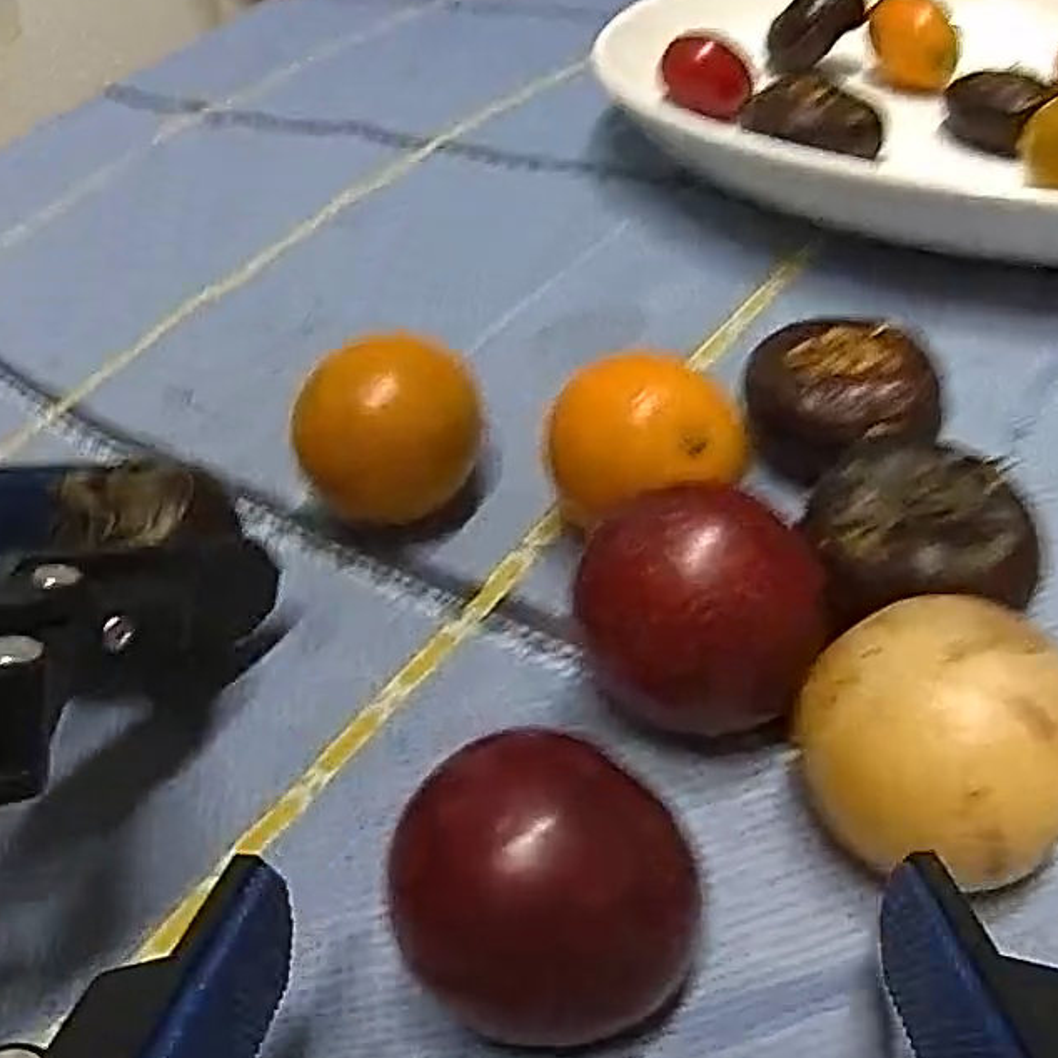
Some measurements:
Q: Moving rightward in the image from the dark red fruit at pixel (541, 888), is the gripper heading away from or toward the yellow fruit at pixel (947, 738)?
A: toward
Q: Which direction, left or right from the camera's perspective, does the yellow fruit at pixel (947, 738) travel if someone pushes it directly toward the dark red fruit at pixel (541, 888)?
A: left
